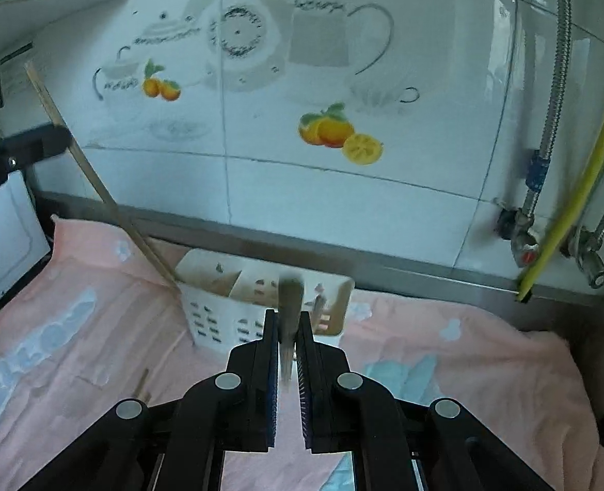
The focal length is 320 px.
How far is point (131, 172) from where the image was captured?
45.6cm

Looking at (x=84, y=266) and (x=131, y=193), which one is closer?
(x=131, y=193)

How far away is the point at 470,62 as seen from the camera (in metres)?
0.261

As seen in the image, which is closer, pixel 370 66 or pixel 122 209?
pixel 370 66

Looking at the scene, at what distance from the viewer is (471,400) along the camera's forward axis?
1.177 feet

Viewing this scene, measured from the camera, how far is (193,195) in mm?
454

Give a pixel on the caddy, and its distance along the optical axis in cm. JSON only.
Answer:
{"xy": [231, 302], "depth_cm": 31.5}

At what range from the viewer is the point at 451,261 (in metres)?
0.408

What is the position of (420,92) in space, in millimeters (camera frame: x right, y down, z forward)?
(130, -163, 297)

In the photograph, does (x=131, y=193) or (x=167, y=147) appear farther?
(x=131, y=193)

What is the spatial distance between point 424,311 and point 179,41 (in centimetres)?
48.8

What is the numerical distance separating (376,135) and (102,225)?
1.553 ft

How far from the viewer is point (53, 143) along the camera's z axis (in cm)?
13.3

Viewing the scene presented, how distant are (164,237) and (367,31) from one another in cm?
41.9

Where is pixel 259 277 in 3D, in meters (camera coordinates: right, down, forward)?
(-0.050, 0.038, 0.374)

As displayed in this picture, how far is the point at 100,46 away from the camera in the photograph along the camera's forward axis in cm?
33.1

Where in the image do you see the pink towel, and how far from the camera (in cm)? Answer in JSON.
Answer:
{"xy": [463, 354], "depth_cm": 41.5}

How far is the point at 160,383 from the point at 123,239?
0.271 m

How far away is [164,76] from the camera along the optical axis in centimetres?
34.9
